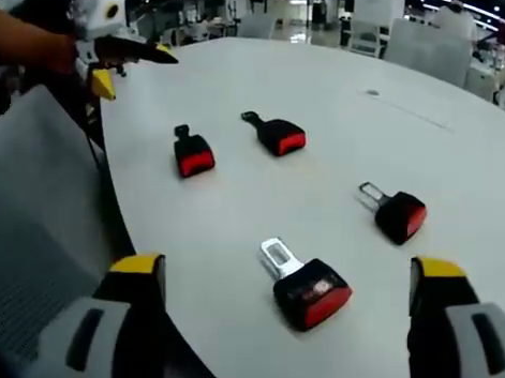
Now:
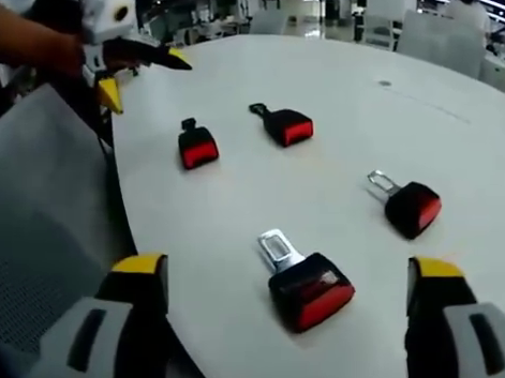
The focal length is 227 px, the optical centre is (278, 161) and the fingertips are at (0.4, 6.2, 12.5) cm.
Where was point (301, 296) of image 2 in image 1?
[304, 299]
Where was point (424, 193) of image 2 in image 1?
[411, 202]
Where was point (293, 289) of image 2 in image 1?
[296, 293]
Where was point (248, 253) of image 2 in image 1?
[250, 260]
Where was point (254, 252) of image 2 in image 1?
[257, 259]
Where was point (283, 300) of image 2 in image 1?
[287, 303]
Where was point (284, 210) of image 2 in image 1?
[279, 217]
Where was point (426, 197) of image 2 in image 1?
[413, 206]
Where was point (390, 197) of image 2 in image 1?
[380, 206]
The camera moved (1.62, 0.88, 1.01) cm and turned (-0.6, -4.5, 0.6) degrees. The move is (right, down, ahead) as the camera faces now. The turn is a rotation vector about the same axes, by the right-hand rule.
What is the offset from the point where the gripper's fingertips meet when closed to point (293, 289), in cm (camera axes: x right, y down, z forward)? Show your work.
Match in image 1: (296, 293)
Lens distortion: too large to triangulate
Depth: about 13.2 cm
Right of the camera: about 1.0 cm
Down from the camera: about 8.5 cm
Offset = (right, down, depth) - fingertips = (1.0, 8.5, 13.2) - (0.4, 6.2, 12.5) = (0.6, 2.3, 0.7) cm
Between the fingers? no
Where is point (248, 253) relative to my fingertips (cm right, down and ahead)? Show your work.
Match in image 1: (250, 260)
Lens distortion: small
With the camera's turn undone = (250, 260) rotated by (0.6, 4.5, -0.6) degrees = (269, 257)
Disparity in x = 269 - 248 = 21 px
Pixels from centre = 269 - 278 = -9 px
Depth = (focal length * move right - pixels from centre * move ahead) / disparity = (227 * 1.62 - (-9) * 1.01) / 21 = (367.74 - (-9.09)) / 21 = 376.83 / 21 = 17.9 cm
Right of the camera: about -2.5 cm
Down from the camera: about 7.8 cm
Offset = (right, down, depth) - fingertips = (-2.5, 7.8, 17.9) - (0.4, 6.2, 12.5) = (-2.9, 1.6, 5.4) cm
Between the fingers? no
